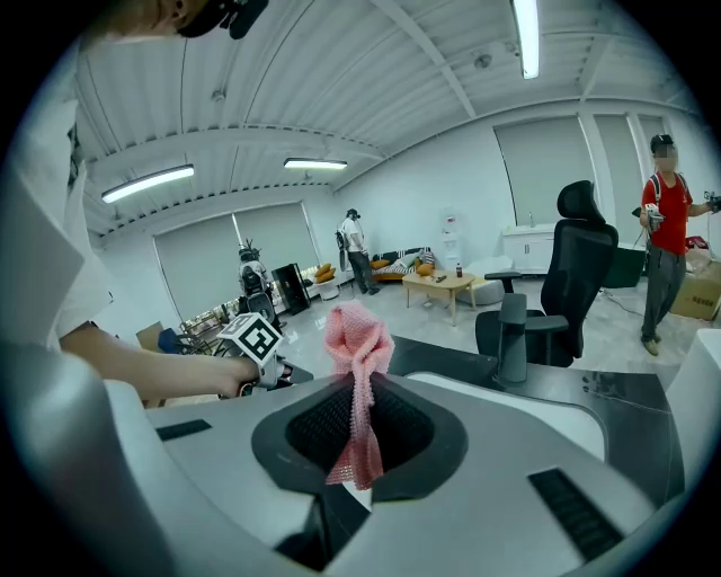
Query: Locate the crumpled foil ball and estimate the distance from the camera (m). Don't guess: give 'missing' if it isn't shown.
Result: missing
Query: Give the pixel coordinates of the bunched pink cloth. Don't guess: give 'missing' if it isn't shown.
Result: (358,337)
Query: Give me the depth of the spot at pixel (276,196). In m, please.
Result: 3.39 m
